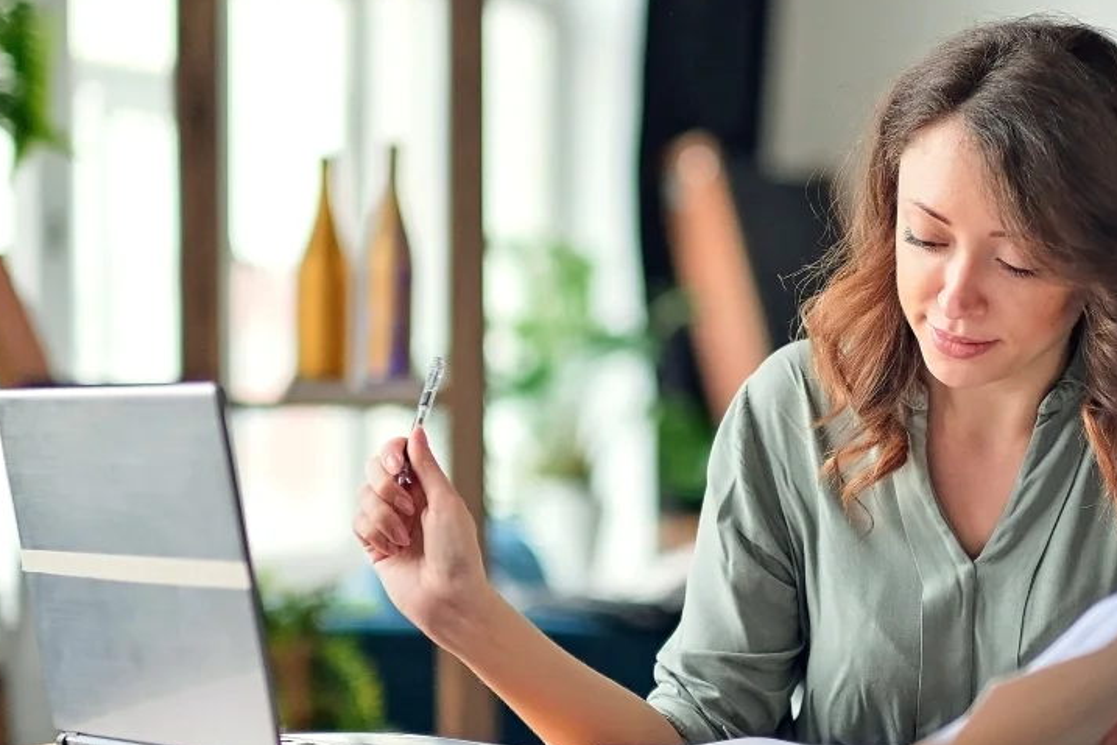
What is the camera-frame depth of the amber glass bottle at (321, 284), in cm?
341.0
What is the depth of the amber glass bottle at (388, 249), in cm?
342.0
